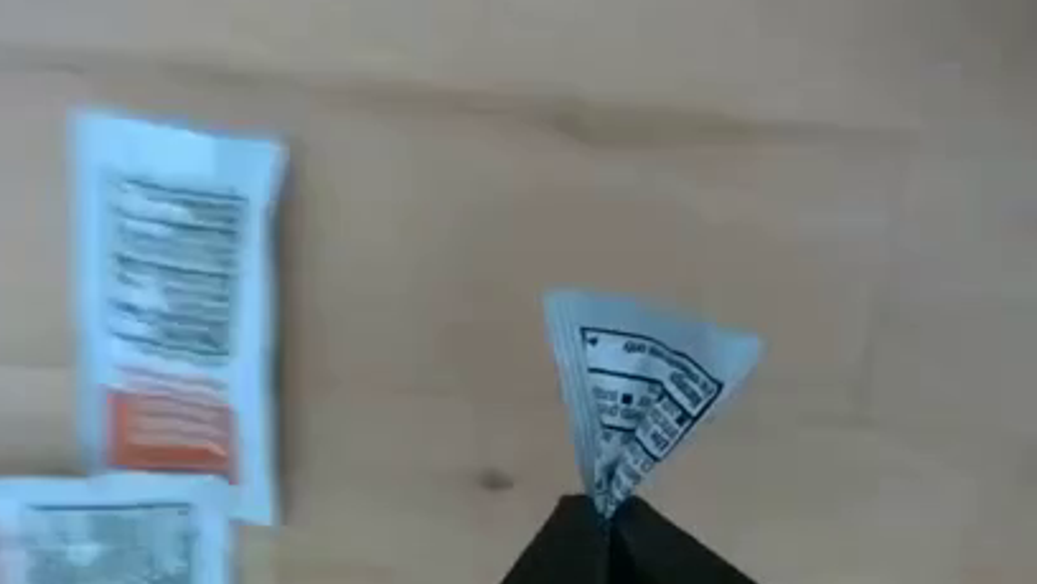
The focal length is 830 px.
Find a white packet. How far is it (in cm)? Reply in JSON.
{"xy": [176, 186], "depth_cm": 11.4}
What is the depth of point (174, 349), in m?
0.120
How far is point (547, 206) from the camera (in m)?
0.118
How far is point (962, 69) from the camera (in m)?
0.115
